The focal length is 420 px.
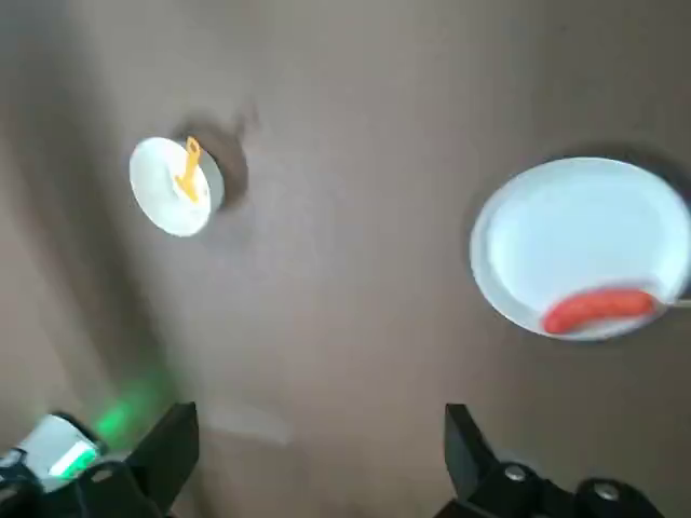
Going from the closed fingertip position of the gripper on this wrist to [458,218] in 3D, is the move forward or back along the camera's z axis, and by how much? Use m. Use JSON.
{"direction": "forward", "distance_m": 0.277}

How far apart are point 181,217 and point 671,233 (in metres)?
0.53

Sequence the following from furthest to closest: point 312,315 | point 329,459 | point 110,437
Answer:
point 110,437 > point 329,459 > point 312,315

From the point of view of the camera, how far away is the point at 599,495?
87 mm

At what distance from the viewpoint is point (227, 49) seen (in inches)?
17.61

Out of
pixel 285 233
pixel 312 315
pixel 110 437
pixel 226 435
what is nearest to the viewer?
pixel 285 233

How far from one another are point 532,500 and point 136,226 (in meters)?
0.63

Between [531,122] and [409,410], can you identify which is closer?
[531,122]

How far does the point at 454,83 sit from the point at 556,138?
0.10 metres

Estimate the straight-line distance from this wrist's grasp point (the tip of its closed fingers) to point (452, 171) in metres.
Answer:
0.32

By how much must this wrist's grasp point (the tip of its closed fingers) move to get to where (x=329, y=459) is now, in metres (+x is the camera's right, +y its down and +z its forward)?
(-0.019, 0.261, 0.506)

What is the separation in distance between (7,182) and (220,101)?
45.5cm

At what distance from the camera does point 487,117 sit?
38.5 cm

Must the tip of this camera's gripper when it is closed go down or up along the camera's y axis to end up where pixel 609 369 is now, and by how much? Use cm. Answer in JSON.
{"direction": "down", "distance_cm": 6.1}

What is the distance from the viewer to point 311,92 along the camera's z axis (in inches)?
17.09

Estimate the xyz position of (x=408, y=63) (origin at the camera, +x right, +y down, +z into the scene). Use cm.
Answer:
(5.8, -18.6, 39.0)

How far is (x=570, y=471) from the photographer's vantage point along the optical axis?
510 mm

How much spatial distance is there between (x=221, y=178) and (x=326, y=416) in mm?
373

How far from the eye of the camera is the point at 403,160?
42.9 cm

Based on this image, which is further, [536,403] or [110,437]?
[110,437]

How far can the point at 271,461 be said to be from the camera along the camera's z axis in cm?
71.9

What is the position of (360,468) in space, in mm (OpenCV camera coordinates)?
(20, 323, 646)

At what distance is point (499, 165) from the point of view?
1.306 feet

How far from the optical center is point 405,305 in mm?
499

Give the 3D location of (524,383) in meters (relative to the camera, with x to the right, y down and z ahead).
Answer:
(0.206, 0.143, 0.484)

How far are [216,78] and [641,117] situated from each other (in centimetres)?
41.8

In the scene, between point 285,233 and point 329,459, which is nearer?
point 285,233
